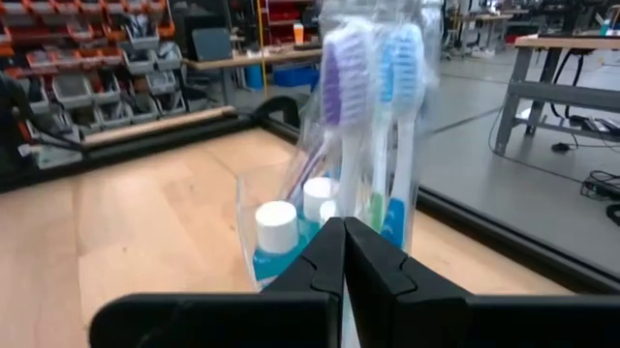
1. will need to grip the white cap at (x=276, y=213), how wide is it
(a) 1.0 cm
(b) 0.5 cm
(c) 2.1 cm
(c)
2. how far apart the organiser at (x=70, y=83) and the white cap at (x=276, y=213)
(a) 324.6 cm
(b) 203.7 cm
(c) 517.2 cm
(b)
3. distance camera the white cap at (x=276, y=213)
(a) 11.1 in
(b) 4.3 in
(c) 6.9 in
(c)
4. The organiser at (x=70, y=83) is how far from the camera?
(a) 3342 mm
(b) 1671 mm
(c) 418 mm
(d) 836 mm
(b)
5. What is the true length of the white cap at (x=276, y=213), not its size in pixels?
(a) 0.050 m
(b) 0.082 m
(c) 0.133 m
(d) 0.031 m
(d)
